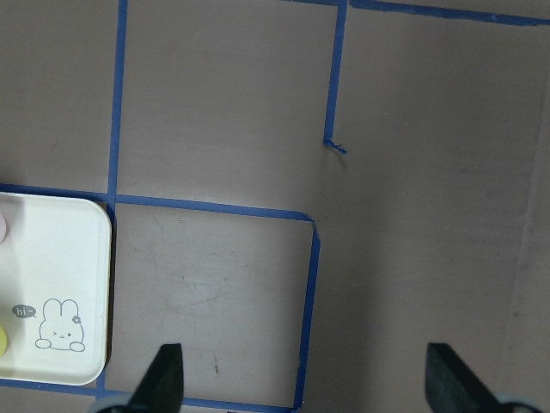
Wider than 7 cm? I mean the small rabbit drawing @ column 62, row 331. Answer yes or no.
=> no
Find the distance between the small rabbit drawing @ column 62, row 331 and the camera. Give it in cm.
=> 47.6
